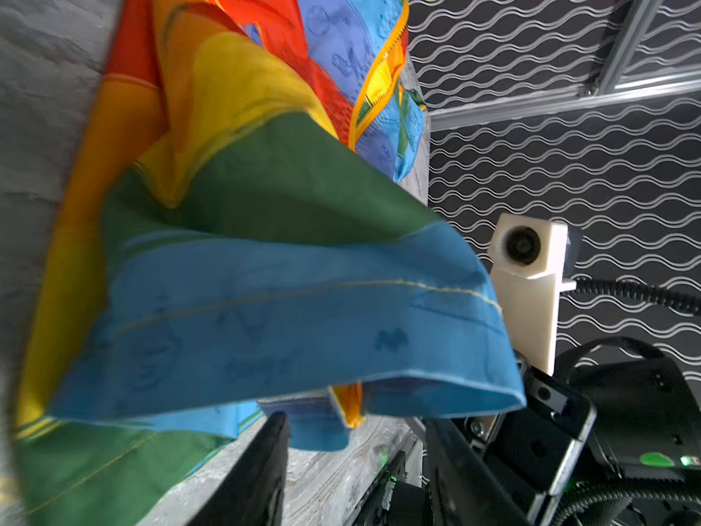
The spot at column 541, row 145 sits 69.7 centimetres from the camera.
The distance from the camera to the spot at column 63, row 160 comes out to 11.4 centimetres.
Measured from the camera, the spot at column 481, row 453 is 7.7 centimetres away.
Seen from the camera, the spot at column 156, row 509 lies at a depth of 15.4 centimetres.
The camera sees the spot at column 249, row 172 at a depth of 9.8 centimetres.
